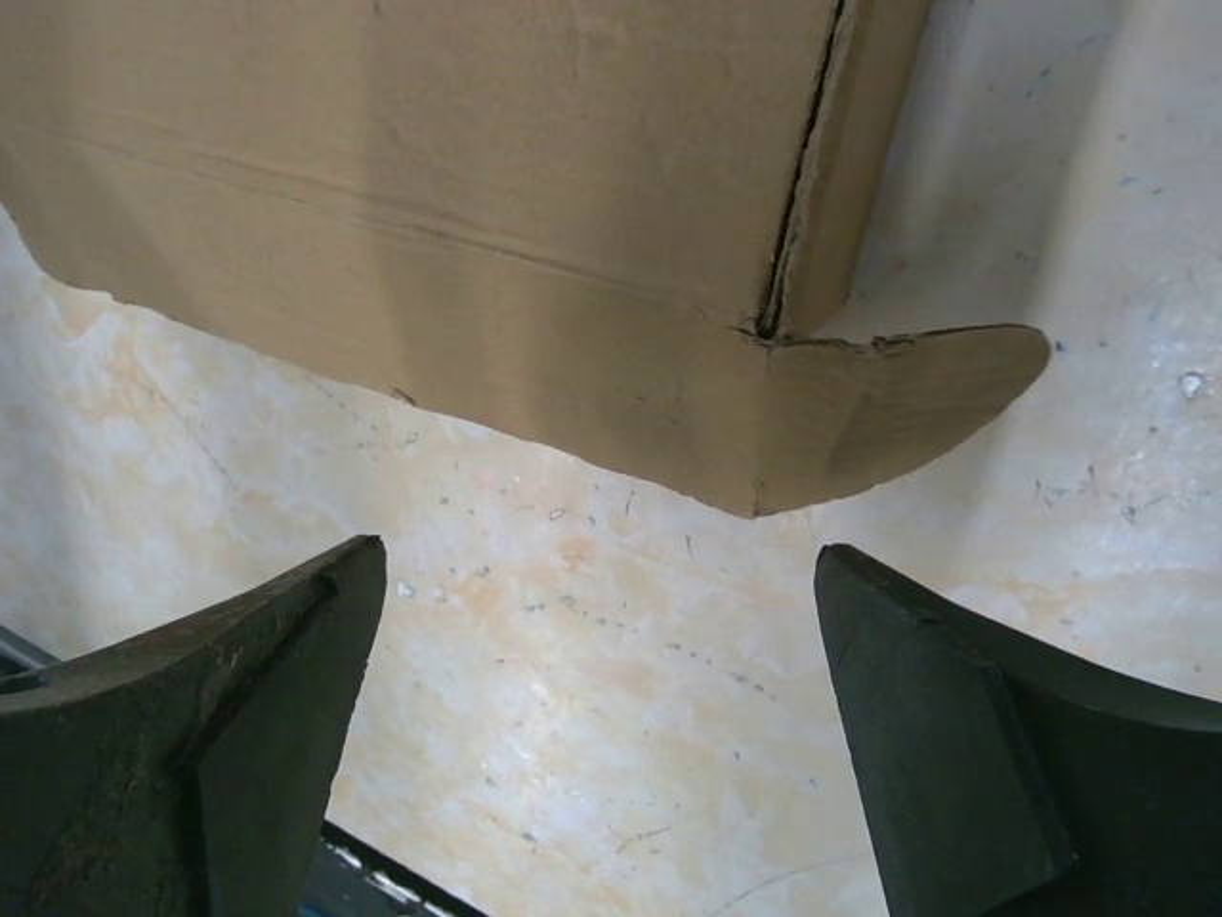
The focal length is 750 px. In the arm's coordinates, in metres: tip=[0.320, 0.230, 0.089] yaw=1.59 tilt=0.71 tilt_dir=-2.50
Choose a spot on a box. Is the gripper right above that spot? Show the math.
Box: at (566, 224)
Spot straight below the gripper: (714, 463)
Offset right in the image ≈ -0.009 m
Offset up in the image ≈ 0.065 m
Image right, in the arm's axes = (cos(yaw), sin(yaw)) = (cos(1.59), sin(1.59)) = (-0.019, 1.000)
Image up, in the arm's axes = (-sin(yaw), cos(yaw)) = (-1.000, -0.019)
Move = offset right * image right + offset up * image up = -0.009 * (-0.019, 1.000) + 0.065 * (-1.000, -0.019) = (-0.065, -0.010) m
Goal = tip + move = (0.320, 0.230) + (-0.065, -0.010) = (0.255, 0.220) m
Distance to move = sqrt((-0.065)^2 + (-0.010)^2) = 0.066 m
Lined up (within 0.02 m)? 0.066 >= 0.02, so no
